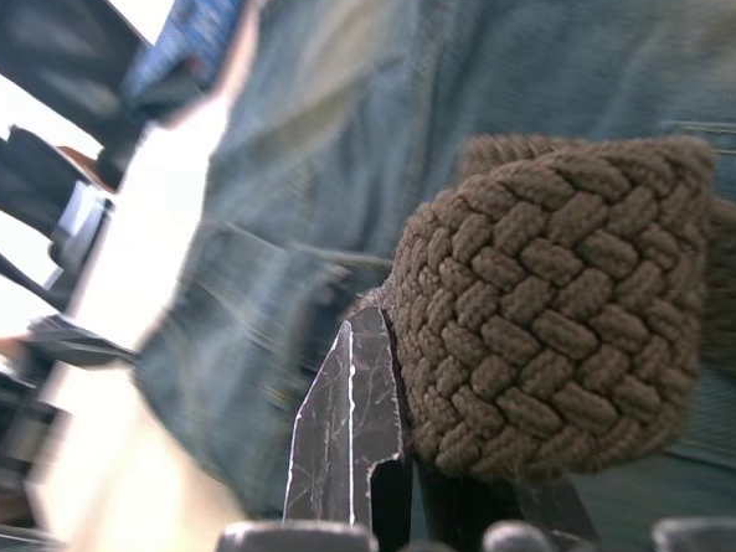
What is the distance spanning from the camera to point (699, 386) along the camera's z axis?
0.098 m

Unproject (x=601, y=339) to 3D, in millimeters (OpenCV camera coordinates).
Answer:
(26, 7, 55)

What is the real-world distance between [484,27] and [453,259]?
0.165m

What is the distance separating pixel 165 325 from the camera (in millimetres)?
325

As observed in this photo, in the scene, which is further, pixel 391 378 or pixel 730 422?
pixel 730 422

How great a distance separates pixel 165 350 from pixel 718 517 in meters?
0.290

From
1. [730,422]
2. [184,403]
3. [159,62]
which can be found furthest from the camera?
[159,62]

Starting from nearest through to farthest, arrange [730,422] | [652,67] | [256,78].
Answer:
1. [730,422]
2. [652,67]
3. [256,78]

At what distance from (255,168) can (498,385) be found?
0.323m

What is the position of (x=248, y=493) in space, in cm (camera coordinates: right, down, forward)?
(-4.7, 8.6, 19.3)

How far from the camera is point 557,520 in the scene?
2.31 inches

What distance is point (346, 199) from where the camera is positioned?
0.242 meters

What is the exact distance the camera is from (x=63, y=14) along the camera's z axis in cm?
94.2

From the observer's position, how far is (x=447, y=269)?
2.41 inches

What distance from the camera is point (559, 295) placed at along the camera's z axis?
56 mm

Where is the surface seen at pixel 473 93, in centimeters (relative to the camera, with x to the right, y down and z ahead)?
(4.1, -7.1, 18.9)

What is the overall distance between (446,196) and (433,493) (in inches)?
1.48

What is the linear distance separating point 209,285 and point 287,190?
0.260 feet

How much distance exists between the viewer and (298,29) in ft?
1.277

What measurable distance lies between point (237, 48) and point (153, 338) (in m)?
0.339

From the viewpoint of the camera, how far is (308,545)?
0.047 m

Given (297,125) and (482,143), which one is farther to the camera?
(297,125)

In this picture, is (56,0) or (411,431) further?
(56,0)
